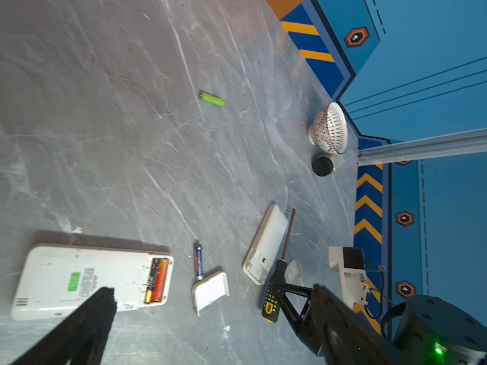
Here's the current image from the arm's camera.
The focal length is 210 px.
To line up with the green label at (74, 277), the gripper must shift left.
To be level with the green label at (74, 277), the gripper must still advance 7.2 centimetres.
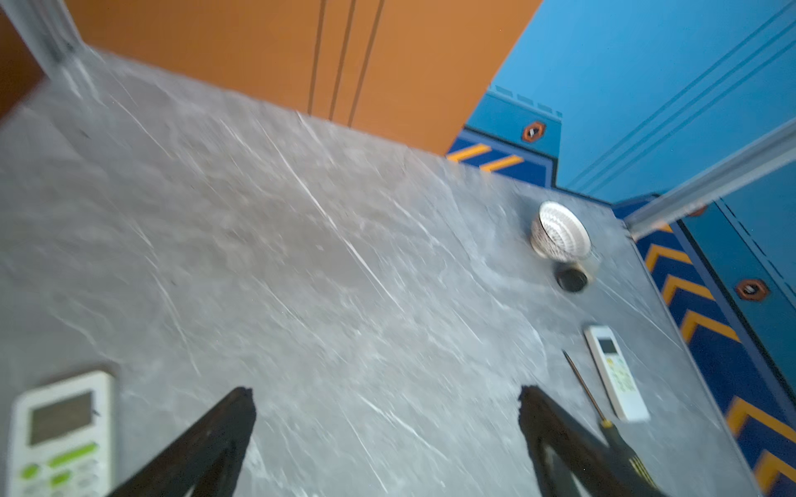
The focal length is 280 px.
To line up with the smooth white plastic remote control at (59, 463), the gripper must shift left.
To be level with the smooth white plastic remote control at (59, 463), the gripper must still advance 6.0 centimetres.
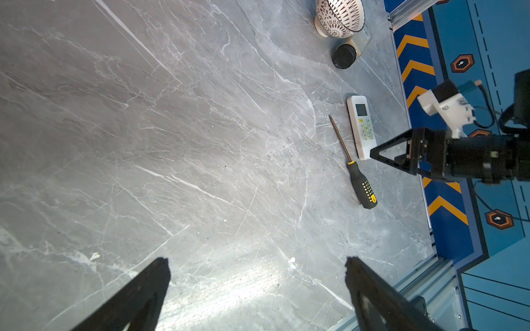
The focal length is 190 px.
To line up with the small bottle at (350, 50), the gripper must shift right.
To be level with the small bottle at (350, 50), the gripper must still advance 36.4 centimetres.
